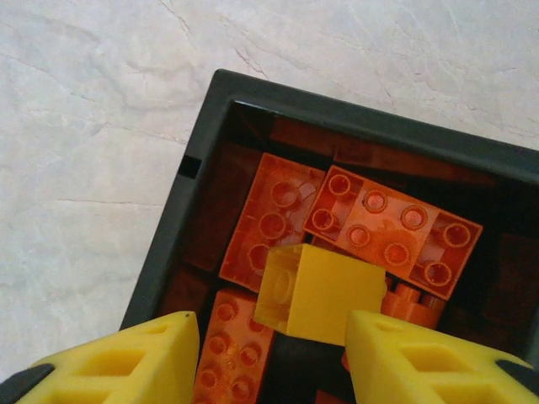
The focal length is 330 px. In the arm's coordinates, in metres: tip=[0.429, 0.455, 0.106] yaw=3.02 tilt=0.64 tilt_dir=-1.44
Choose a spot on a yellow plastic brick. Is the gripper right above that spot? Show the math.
Yellow plastic brick: at (312, 286)
Spot straight below the gripper: (283, 312)
Gap right in the picture ≈ 0.010 m
Gap up in the picture ≈ 0.008 m
Picture right, in the arm's axes = (cos(yaw), sin(yaw)) = (cos(3.02), sin(3.02)) = (-0.993, 0.121)
Picture up, in the arm's axes = (-sin(yaw), cos(yaw)) = (-0.121, -0.993)
Move = gap right × picture right + gap up × picture up = 0.010 × (-0.993, 0.121) + 0.008 × (-0.121, -0.993) = (-0.011, -0.007) m
Goal = tip + move = (0.429, 0.455) + (-0.011, -0.007) = (0.418, 0.448) m
Length of the move = √((-0.011)² + (-0.007)²) = 0.013 m
Lined up (within 0.02 m)? 0.013 < 0.02, so yes
